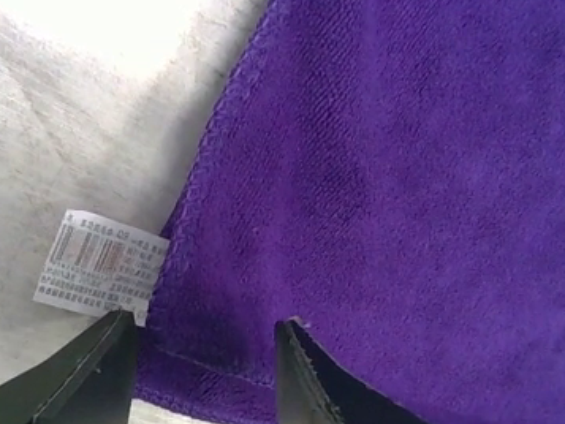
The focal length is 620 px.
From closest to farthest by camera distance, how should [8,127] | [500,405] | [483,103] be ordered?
[8,127] < [483,103] < [500,405]

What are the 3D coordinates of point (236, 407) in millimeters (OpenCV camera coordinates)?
(-13, 57, 178)

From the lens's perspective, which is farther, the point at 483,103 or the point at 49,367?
the point at 483,103

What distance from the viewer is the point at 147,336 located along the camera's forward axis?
15.1 centimetres

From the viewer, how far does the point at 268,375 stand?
178 millimetres

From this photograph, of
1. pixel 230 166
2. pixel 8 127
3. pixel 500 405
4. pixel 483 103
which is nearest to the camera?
pixel 8 127

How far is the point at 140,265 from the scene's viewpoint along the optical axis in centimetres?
15.3

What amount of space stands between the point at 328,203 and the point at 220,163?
3.6cm

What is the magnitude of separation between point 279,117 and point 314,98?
10mm

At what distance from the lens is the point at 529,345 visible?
0.821ft

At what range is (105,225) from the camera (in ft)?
0.474

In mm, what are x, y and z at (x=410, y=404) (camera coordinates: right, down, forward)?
(45, 68, 221)

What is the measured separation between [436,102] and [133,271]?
0.095 metres

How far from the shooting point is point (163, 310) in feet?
0.487

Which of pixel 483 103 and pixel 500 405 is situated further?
pixel 500 405

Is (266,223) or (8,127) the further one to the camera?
(266,223)

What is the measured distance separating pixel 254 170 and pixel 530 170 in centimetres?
10.6

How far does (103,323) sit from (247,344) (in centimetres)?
4.9

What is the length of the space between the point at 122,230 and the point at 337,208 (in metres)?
0.059

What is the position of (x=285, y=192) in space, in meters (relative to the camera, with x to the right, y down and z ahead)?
(0.001, -0.005, 0.159)

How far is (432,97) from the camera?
17.8 centimetres

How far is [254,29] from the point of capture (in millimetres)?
149

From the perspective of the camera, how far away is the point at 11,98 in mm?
125
